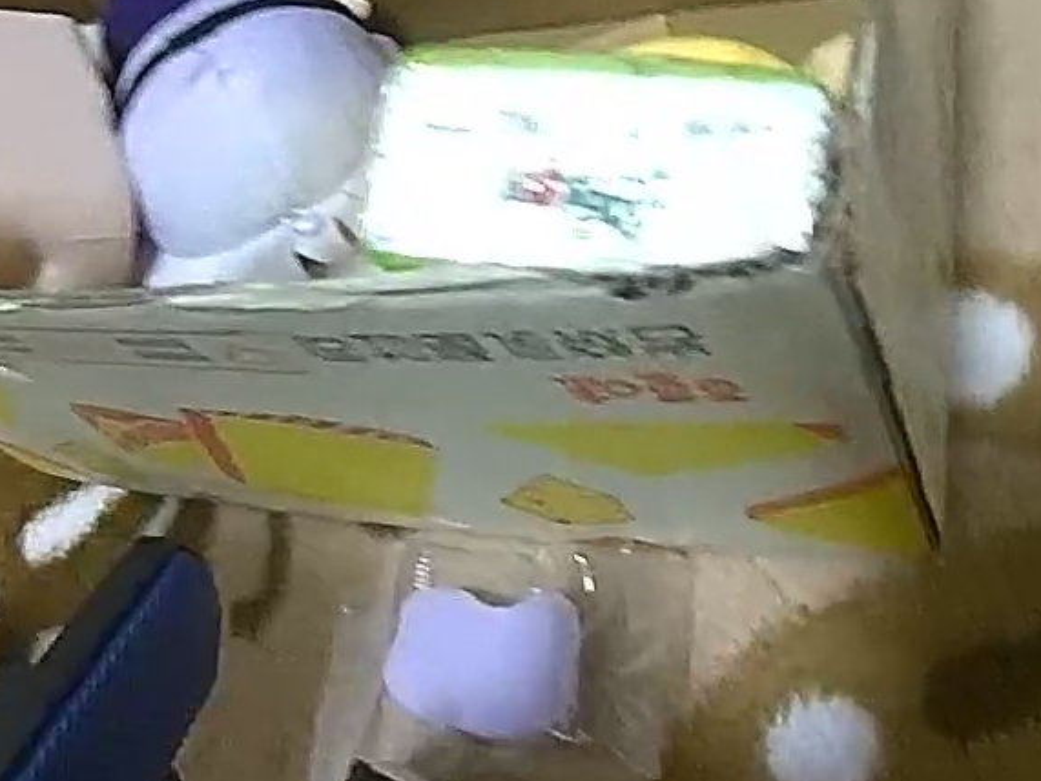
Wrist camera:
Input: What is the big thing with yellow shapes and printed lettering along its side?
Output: A cardboard box
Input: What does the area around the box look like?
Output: It is a brownish area with fuzzy white spots on it.
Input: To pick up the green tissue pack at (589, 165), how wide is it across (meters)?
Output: My estimate is 0.026 m.
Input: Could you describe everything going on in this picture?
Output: An open cardboard box with printed lettering and yellow shapes holds a white and green package, a rounded pale lavender item and something pale pink. Below it, a light purple object sits in clear plastic, and a dark blue object pokes in at the lower left. Fuzzy white spots show on the brown material around the box.
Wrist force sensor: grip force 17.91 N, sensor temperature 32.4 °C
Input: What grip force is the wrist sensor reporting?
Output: The wrist sensor reports a grip force of 17.91 N.
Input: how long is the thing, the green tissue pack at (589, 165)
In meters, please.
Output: Looks like 0.054 m.
